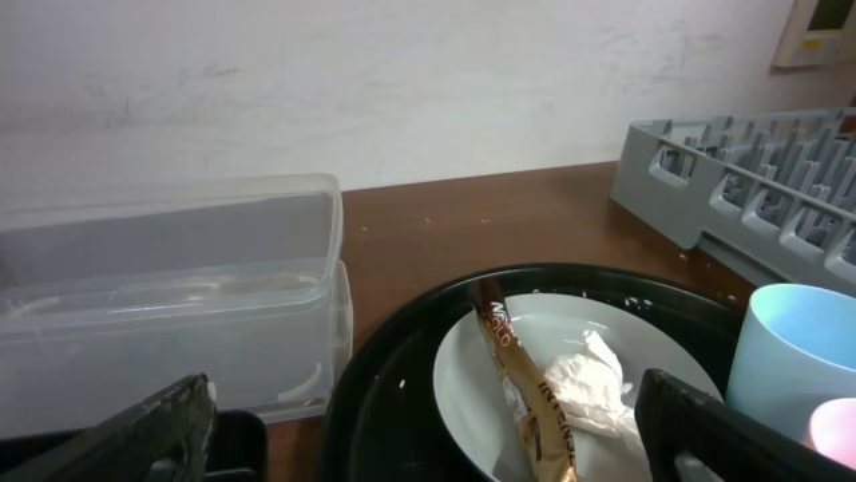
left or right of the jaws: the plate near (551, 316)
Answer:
Right, as far as I can tell.
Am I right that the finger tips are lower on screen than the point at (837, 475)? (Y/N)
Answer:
N.
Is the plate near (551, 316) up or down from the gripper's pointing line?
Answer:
For pointing at the plate near (551, 316), the required vertical shift in the gripper frame is down.
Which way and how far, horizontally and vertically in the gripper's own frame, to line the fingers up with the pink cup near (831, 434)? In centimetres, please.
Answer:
You'd move 17.9 centimetres to the right and 8.8 centimetres down.
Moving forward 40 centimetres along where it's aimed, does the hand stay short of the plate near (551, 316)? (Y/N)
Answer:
N.
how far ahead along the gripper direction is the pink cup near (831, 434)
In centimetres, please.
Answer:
About 6.3 centimetres.
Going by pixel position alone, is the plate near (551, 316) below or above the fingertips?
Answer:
In the image, the plate near (551, 316) is above the fingertips.
